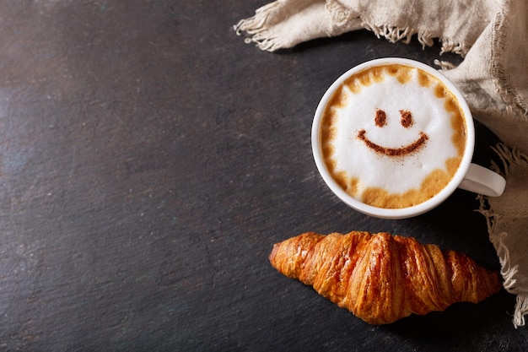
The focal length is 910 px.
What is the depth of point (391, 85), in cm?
60.4
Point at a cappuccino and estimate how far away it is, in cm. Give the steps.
Position in the image: (393, 136)
Edges: (319, 136), (466, 136)
Size in the image = 466 - 319 = 147 px
True size ~ 9.6 cm
Distance = focal length * true size / size in the image = 910 * 9.6 / 147 = 59.4 cm
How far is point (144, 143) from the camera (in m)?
0.693
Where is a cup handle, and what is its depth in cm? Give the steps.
Position in the image: (482, 181)
Edges: (465, 176), (504, 186)
Size in the image = sqrt((504 - 465)**2 + (186 - 176)**2) = 40 px
True size ~ 2.7 cm
Distance = focal length * true size / size in the image = 910 * 2.7 / 40 = 61.4 cm
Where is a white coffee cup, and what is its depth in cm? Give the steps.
Position in the image: (458, 176)
Edges: (318, 107), (503, 186)
Size in the image = sqrt((503 - 318)**2 + (186 - 107)**2) = 201 px
True size ~ 13.1 cm
Distance = focal length * true size / size in the image = 910 * 13.1 / 201 = 59.3 cm
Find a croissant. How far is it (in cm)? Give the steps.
Position in the image: (384, 273)
Edges: (269, 258), (500, 289)
Size in the image = sqrt((500 - 269)**2 + (289 - 258)**2) = 233 px
True size ~ 15.9 cm
Distance = focal length * true size / size in the image = 910 * 15.9 / 233 = 62.1 cm
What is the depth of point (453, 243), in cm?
65.8
